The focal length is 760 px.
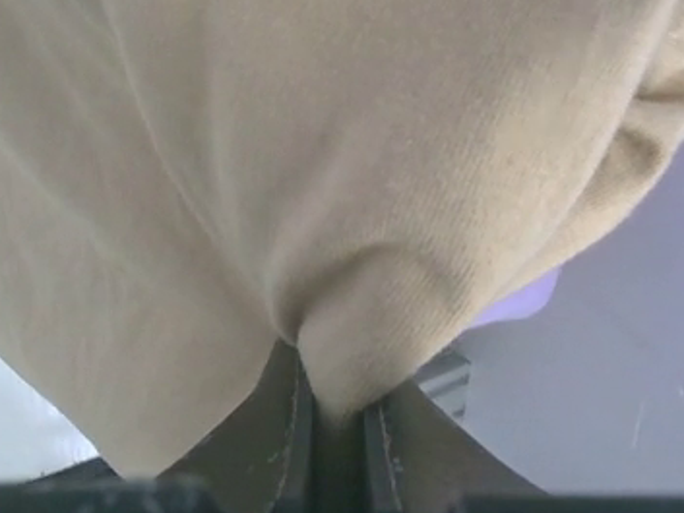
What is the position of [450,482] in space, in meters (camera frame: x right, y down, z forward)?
(0.011, 0.022, 0.074)

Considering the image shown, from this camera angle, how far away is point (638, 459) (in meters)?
0.450

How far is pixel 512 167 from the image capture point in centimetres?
10.9

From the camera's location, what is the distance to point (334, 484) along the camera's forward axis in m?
0.099

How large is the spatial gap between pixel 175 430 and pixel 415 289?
0.300ft

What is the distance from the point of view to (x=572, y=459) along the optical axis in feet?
1.615

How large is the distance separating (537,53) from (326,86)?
32mm

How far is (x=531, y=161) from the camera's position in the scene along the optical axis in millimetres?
109

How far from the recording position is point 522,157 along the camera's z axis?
4.30 inches

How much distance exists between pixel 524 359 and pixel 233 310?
0.381 metres

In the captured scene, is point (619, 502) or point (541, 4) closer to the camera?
point (619, 502)

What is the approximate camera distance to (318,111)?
0.382 feet

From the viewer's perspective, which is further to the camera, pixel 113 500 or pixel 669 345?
pixel 669 345

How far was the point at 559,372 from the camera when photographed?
48.5 centimetres

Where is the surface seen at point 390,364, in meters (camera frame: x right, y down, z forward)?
(0.007, 0.015, 0.107)

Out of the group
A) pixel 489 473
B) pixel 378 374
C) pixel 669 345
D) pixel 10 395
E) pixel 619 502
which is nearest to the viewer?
pixel 619 502

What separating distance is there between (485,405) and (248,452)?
0.485 m

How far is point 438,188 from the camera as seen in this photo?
109 mm

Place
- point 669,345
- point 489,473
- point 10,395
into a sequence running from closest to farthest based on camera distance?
point 489,473 < point 10,395 < point 669,345

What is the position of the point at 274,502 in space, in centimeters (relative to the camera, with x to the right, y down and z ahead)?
(-0.6, 2.2, 6.7)

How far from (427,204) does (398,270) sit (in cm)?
1.0

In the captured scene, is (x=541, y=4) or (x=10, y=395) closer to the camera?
(x=541, y=4)

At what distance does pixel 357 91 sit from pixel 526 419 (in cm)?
44.4
